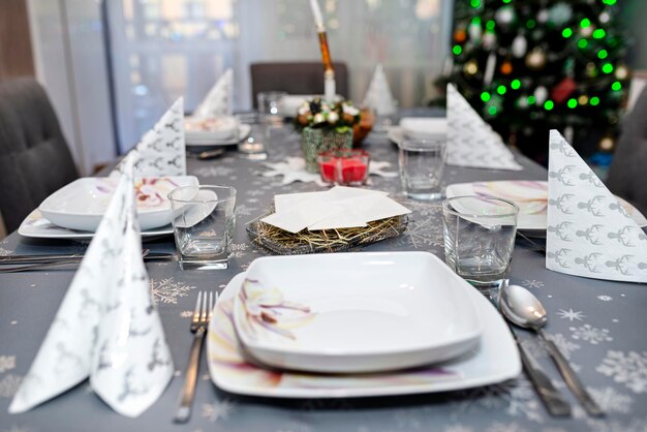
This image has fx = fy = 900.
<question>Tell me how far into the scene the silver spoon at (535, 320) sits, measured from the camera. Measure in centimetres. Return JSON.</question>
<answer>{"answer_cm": 77.0}</answer>
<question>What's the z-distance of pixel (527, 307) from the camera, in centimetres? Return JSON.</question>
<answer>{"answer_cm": 78.5}</answer>
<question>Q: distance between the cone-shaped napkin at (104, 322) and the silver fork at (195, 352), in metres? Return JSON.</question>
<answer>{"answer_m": 0.075}</answer>
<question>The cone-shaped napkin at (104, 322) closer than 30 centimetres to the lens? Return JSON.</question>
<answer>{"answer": false}</answer>
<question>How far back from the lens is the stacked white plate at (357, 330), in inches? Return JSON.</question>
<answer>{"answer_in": 29.4}</answer>
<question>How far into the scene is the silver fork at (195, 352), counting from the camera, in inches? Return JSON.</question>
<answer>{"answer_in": 28.4}</answer>
